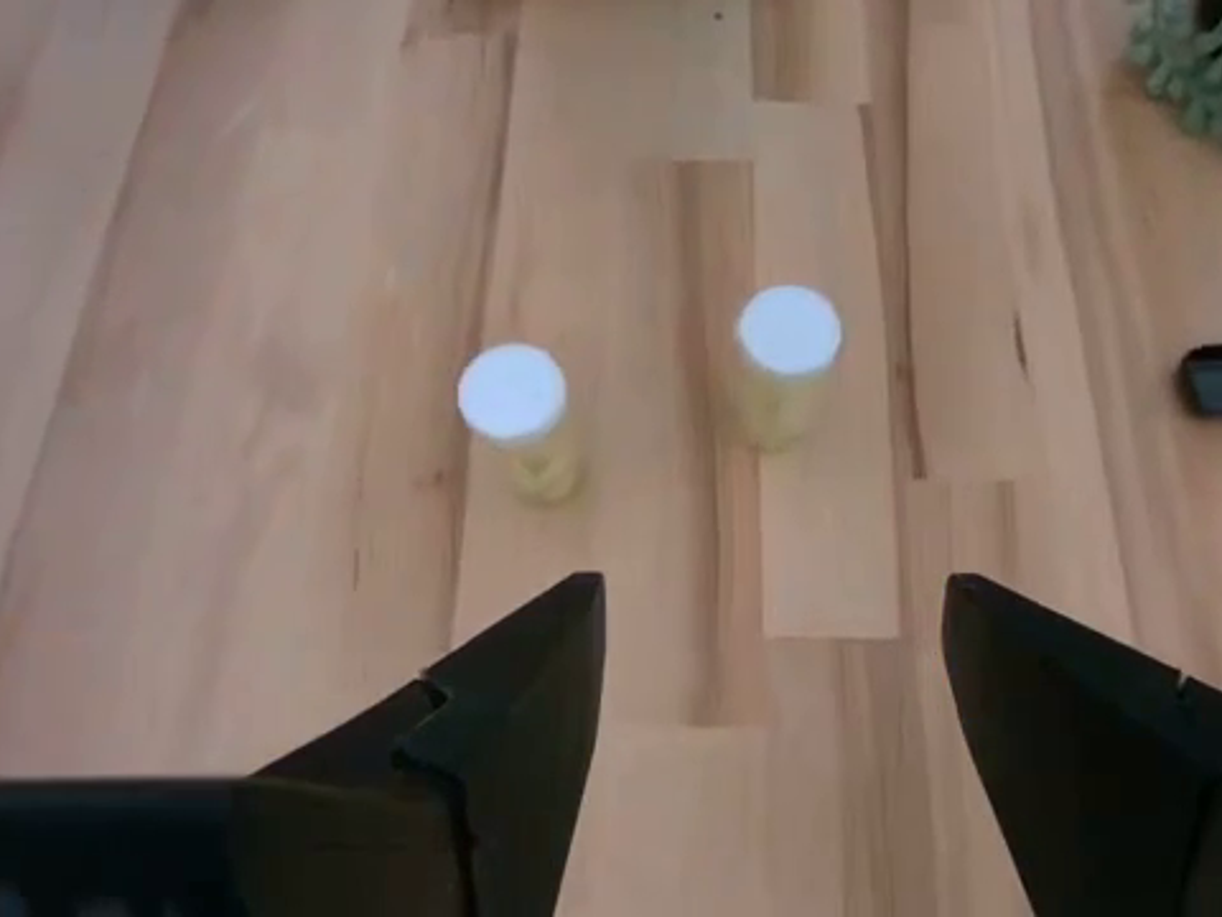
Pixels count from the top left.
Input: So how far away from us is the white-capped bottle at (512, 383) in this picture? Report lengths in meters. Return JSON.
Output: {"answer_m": 0.207}
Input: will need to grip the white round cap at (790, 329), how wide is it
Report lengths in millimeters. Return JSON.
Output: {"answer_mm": 27}
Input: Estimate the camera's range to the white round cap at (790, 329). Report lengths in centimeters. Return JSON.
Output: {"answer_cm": 21.4}
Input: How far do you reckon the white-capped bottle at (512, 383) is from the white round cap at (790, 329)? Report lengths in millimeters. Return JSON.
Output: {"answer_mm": 72}
